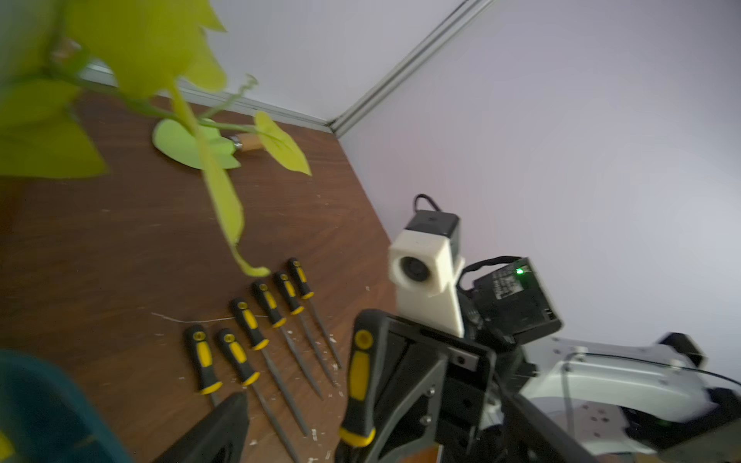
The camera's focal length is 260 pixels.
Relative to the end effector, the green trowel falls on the left.
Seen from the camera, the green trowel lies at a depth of 12.7 inches.
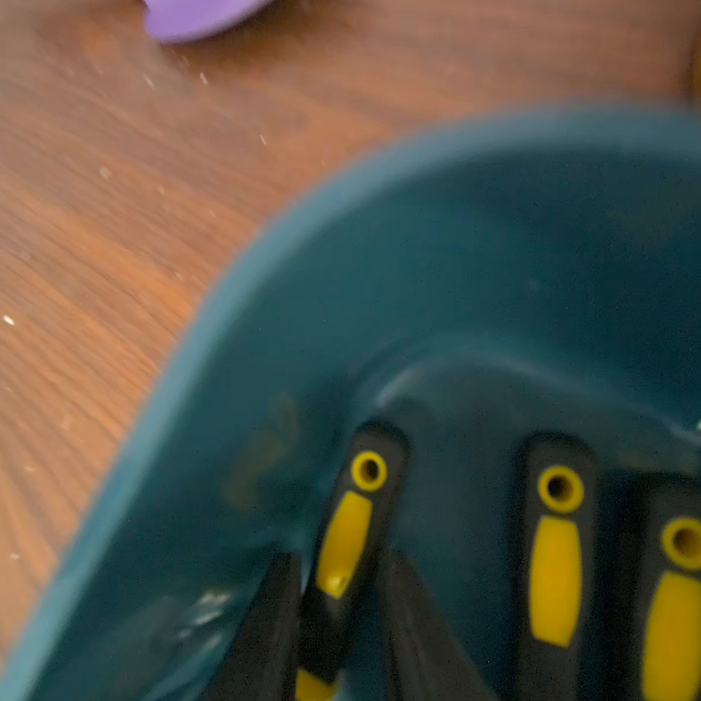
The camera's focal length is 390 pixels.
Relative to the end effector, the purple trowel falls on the left.
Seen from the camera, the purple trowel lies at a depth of 6.8 inches.
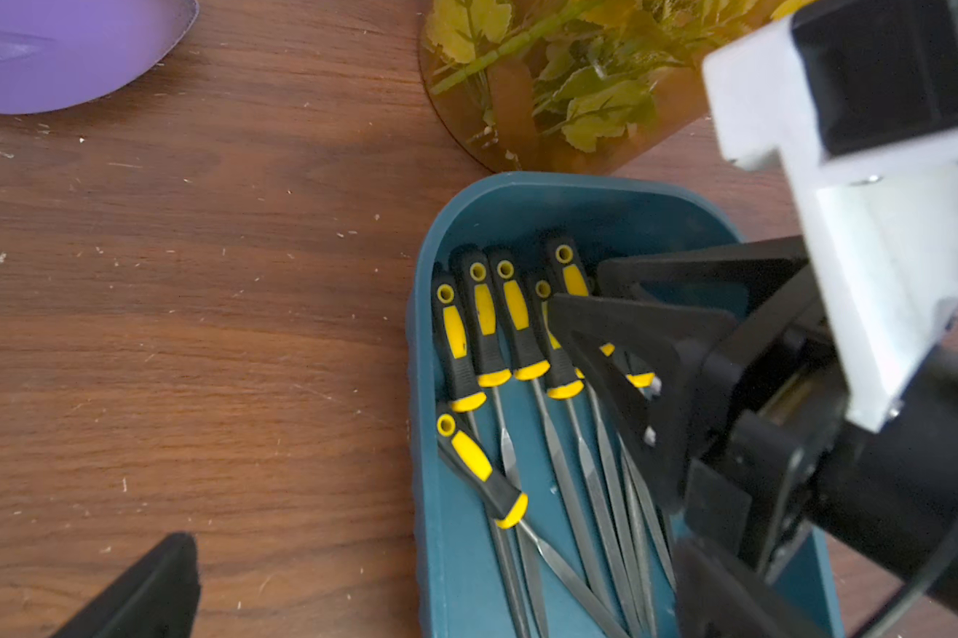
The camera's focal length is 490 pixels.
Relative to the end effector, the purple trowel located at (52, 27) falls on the left.
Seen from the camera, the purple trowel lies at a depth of 8.7 inches.
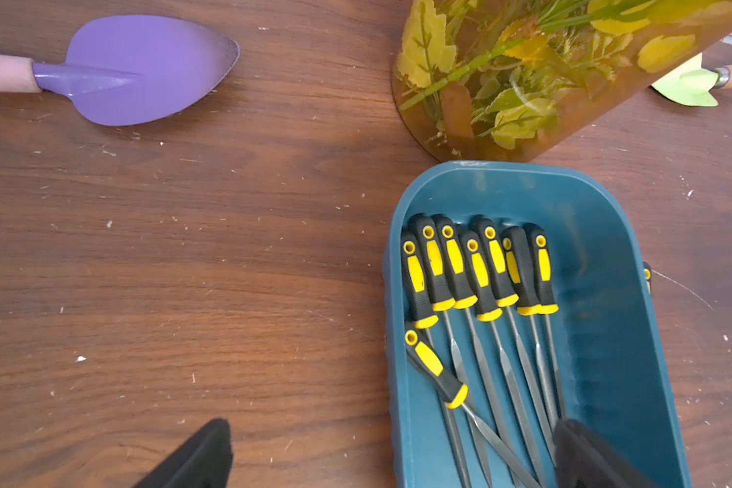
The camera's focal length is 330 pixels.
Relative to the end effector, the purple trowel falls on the left.
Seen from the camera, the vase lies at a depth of 6.6 inches.
